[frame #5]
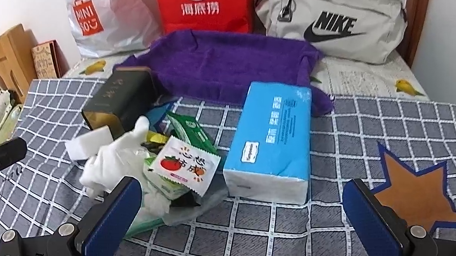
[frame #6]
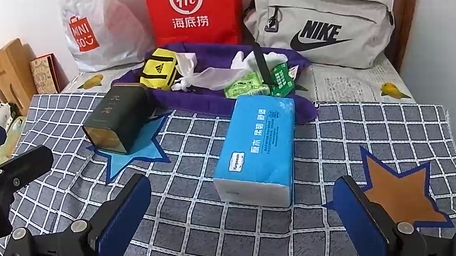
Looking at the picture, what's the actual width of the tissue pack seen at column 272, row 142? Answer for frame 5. I'd say 8.5 centimetres.
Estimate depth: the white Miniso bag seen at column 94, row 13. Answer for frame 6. Depth: 45.8 centimetres.
